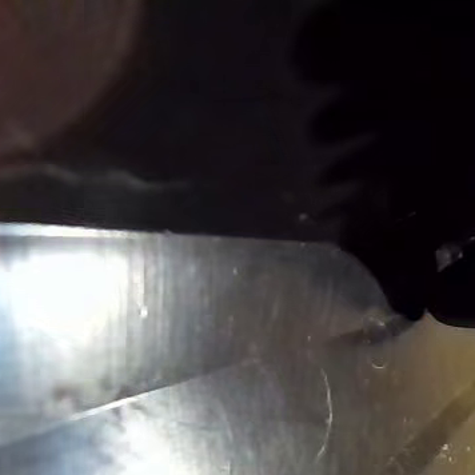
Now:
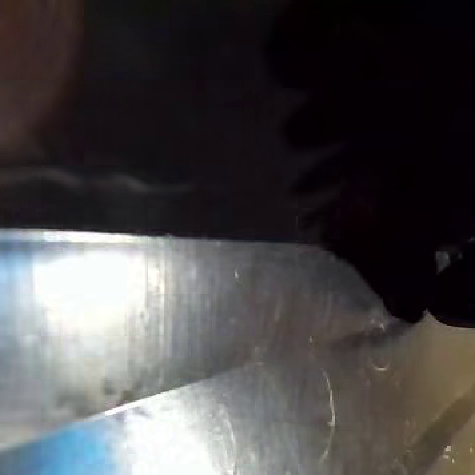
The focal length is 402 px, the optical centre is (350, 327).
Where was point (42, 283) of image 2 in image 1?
moved
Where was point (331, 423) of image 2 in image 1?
moved
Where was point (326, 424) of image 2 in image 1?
moved
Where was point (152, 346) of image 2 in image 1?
moved
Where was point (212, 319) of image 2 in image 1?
moved
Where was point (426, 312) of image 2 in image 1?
on the gripper
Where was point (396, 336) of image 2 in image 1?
moved
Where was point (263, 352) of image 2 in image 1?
moved
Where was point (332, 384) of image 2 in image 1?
moved
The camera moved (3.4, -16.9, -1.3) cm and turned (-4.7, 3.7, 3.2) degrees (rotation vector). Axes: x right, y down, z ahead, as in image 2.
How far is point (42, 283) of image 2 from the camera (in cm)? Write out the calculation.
Match in image 1: it moved, so can't triangulate
Depth ≈ 5.1 cm
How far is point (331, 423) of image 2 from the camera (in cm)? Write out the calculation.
Match in image 1: it moved, so can't triangulate
Depth ≈ 8.0 cm
